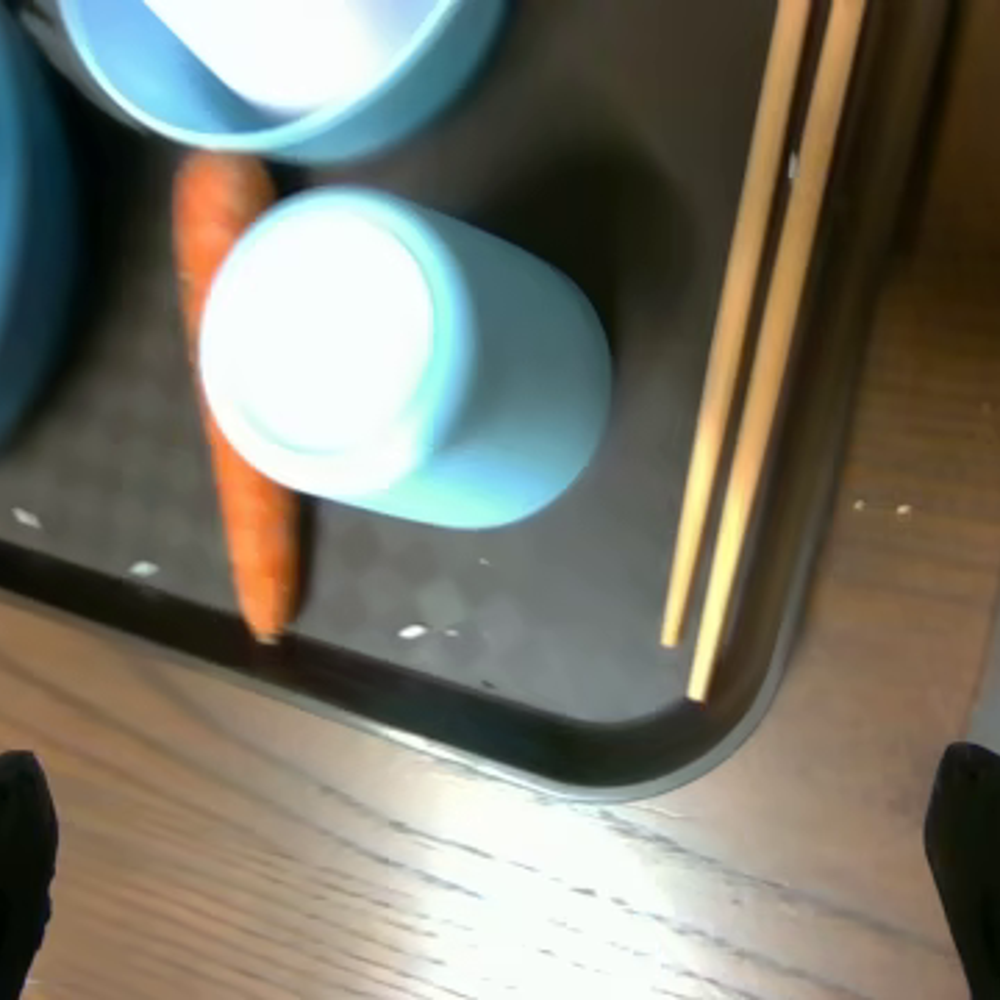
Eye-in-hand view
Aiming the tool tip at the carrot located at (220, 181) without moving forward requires 6.7 cm to the left and 4.8 cm up.
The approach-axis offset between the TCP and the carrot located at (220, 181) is 17.7 cm.
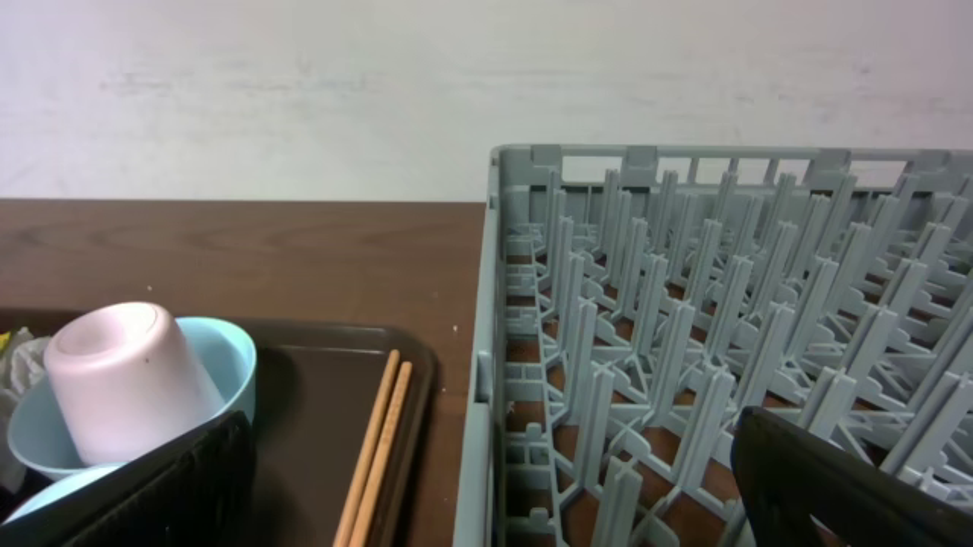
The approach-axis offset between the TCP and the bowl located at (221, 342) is 19.2 cm.
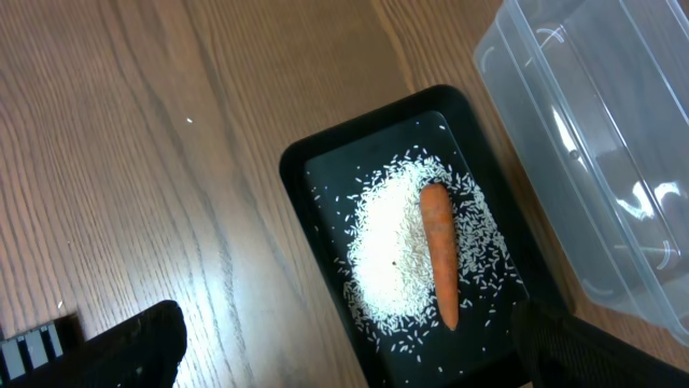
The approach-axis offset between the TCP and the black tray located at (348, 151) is 26.6 cm.
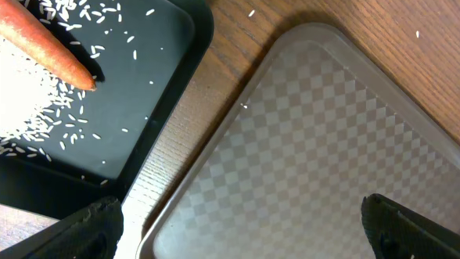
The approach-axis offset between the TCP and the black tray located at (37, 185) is 8.2 cm.
